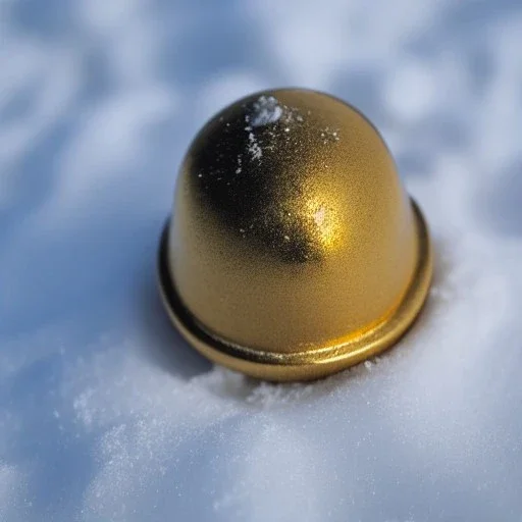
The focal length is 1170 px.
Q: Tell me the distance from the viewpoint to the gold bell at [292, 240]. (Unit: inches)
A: The depth is 6.5 inches.
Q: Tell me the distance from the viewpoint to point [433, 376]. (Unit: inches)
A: The depth is 7.0 inches.
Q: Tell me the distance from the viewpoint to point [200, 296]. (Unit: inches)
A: The depth is 6.9 inches.
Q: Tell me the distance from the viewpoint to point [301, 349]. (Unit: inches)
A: The depth is 6.8 inches.
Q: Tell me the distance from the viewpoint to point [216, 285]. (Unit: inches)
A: The depth is 6.8 inches.
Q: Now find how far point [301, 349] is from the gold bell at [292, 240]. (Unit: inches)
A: It comes to 0.7 inches.
